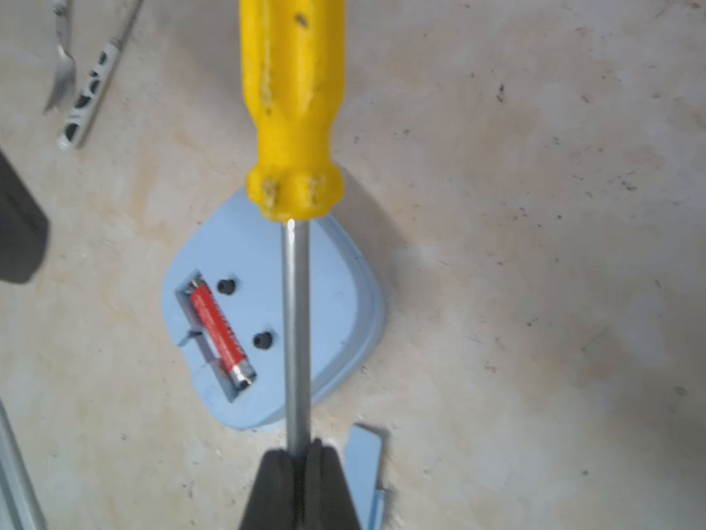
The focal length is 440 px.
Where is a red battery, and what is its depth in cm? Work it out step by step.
Position in the image: (205, 305)
Edge pixels: (192, 280), (247, 386)
Size in the image = sqrt((247 - 192)^2 + (386 - 280)^2) = 119 px
Physical size: about 5.2 cm
Distance from the camera = focal length * physical size / size in the image = 440 * 5.2 / 119 = 19.2 cm
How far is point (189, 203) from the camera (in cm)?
26.8
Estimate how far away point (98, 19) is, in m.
0.354
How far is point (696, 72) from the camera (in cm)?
16.9
